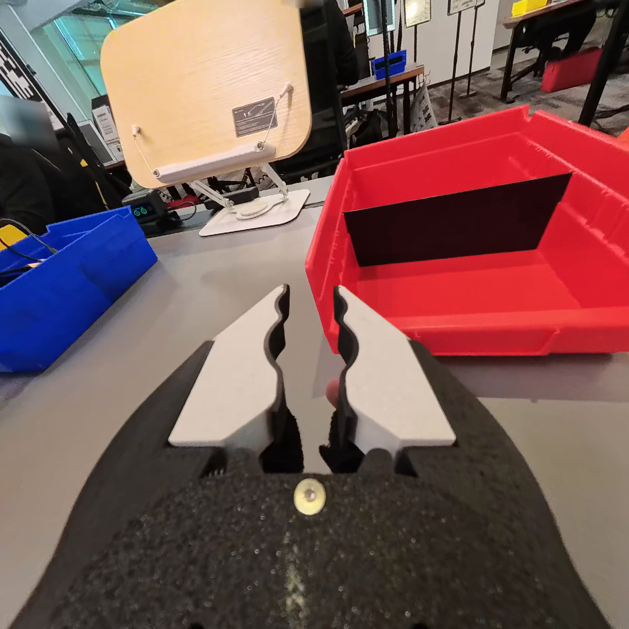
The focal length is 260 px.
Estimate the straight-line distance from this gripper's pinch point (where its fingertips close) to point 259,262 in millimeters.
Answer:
278

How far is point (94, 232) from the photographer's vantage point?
0.399 metres

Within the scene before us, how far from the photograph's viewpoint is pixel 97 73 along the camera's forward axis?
4854 millimetres

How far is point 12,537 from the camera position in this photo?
195mm

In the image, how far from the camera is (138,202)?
0.611 metres

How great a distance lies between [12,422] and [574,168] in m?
0.601

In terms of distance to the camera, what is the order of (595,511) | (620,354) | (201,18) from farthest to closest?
(201,18) > (620,354) > (595,511)

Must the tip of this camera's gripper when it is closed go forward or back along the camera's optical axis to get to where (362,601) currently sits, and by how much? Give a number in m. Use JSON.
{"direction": "back", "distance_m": 0.114}

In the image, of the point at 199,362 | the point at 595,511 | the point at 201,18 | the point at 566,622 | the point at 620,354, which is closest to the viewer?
the point at 566,622

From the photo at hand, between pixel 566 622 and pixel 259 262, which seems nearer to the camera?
pixel 566 622

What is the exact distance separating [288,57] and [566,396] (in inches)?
19.90

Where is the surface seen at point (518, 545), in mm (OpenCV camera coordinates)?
(36, 41, 46)

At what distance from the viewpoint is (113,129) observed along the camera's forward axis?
110.87 inches

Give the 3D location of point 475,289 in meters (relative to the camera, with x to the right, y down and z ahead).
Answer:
(0.156, -0.025, 0.255)

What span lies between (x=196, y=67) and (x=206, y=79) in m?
0.022

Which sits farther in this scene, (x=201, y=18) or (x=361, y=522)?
(x=201, y=18)

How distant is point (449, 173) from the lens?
0.354 m

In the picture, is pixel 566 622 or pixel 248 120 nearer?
pixel 566 622

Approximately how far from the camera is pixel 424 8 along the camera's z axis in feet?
8.448

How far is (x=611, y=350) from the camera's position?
0.525 feet

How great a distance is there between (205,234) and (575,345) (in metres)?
0.579

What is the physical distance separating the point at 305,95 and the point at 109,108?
11.900 feet

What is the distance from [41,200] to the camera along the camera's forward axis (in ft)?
3.202

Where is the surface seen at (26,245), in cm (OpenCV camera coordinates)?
(-52.5, -12.6, 48.2)

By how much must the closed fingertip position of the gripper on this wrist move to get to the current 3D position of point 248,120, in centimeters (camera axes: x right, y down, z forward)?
(-10.1, -28.4, 25.4)

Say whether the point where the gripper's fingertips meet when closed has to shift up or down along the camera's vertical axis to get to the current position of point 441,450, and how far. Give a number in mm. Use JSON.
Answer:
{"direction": "down", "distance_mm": 47}

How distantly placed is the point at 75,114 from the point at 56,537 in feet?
23.121
